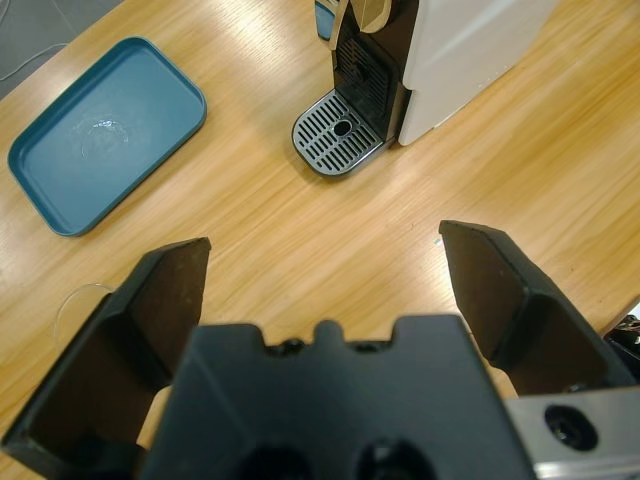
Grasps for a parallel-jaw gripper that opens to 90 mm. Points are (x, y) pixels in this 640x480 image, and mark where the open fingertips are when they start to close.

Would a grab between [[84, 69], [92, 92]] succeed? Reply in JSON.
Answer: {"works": true}

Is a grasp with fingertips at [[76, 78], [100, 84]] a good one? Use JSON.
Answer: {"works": false, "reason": "off_balance"}

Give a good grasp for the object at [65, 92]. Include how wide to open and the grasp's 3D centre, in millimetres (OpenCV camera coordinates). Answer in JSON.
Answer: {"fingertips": [[45, 101], [71, 114]], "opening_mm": 51, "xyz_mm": [-348, -196, 375]}

